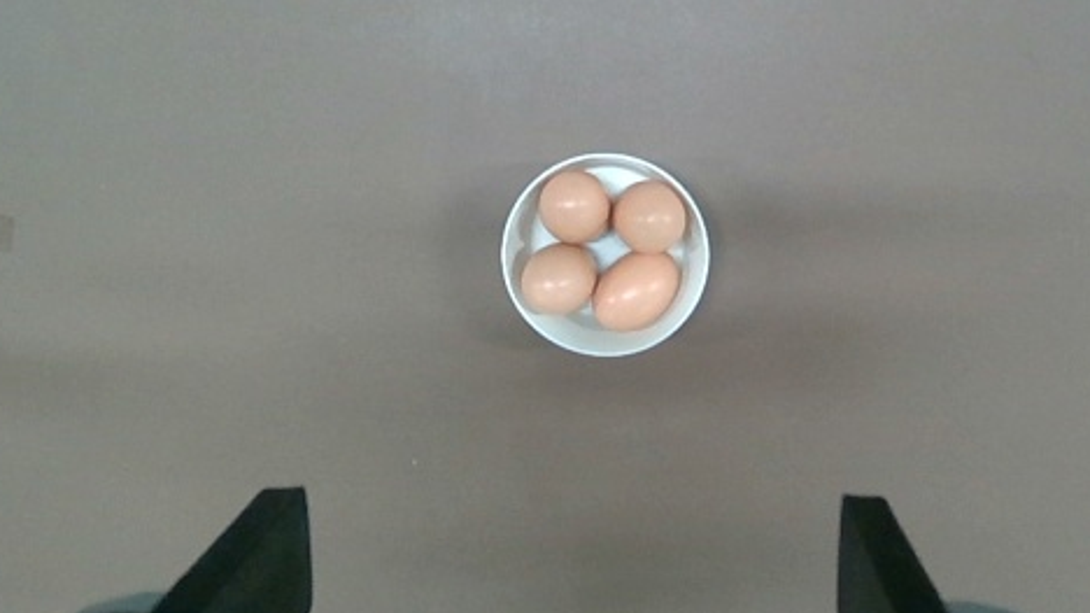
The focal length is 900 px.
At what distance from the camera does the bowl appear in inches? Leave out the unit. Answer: 20.8
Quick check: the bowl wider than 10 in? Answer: no
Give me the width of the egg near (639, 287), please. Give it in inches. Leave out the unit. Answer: 1.9
